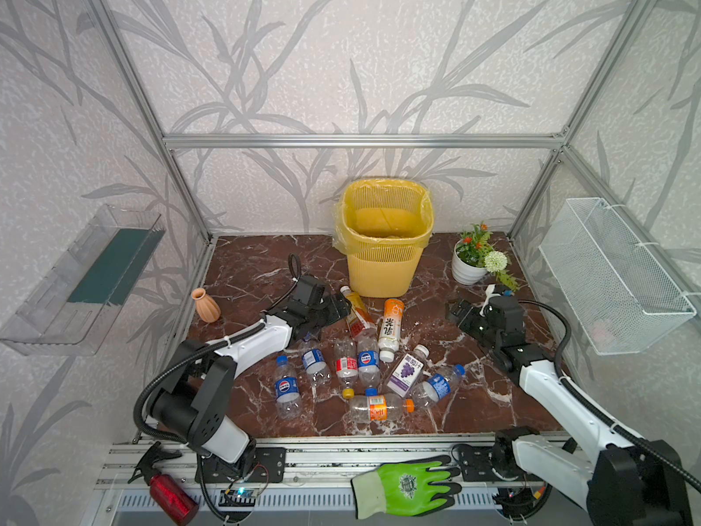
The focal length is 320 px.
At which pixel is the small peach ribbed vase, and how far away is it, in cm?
(207, 308), 93.7 cm
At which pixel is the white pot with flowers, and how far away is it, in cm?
(473, 257), 105.5 cm
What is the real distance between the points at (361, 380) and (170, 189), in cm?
84.2
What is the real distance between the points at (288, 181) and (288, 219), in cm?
17.1
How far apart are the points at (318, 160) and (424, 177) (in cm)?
36.0
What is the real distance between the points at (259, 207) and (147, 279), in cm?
43.5
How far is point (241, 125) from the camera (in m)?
0.941
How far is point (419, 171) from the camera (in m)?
1.076
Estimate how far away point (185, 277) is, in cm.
114.0
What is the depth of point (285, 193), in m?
1.130
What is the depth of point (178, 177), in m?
1.029
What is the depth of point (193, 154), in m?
1.009
